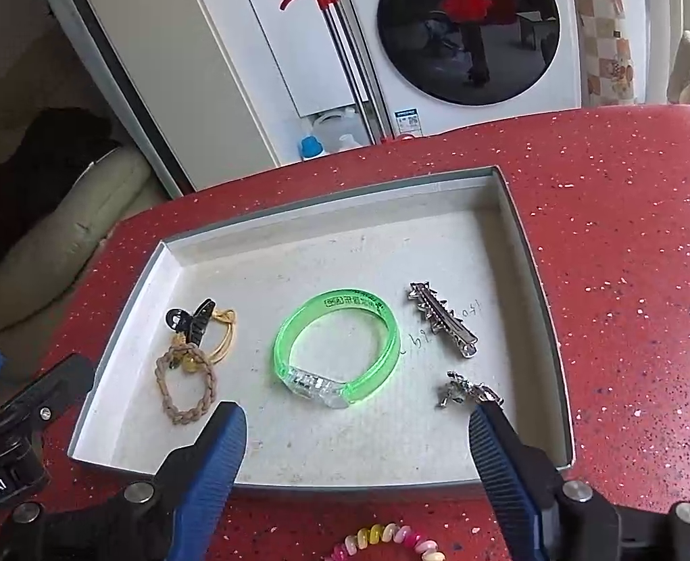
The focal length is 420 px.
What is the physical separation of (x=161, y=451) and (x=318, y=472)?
0.373ft

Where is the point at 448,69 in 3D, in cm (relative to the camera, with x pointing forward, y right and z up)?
(103.1, 28.3, 59.4)

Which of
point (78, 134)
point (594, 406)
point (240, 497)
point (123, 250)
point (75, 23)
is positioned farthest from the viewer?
point (78, 134)

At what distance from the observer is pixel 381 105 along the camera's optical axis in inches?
44.70

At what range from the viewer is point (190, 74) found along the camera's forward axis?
83.2 cm

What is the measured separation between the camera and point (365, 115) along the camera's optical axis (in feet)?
3.888

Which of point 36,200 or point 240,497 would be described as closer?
point 240,497

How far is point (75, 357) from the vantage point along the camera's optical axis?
15.5 centimetres

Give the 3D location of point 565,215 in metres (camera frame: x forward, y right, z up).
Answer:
(0.270, 0.159, 0.049)

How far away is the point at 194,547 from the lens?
67mm

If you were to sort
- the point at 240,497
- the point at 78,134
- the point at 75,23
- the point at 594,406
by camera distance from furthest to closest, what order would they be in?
1. the point at 78,134
2. the point at 75,23
3. the point at 240,497
4. the point at 594,406

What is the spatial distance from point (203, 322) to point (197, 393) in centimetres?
5.6

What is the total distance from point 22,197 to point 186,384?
1115 millimetres

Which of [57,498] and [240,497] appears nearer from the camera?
[240,497]

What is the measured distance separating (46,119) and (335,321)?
4.482 ft

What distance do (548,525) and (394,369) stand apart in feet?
0.541

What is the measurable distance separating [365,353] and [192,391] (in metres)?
0.122

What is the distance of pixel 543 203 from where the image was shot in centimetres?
28.4

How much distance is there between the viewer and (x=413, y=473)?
183mm

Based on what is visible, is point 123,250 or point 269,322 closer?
point 269,322

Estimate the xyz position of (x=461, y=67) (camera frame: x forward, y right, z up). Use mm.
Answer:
(1019, 320, 598)

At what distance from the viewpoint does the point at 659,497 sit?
0.131 meters

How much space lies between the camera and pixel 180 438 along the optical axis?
239 millimetres
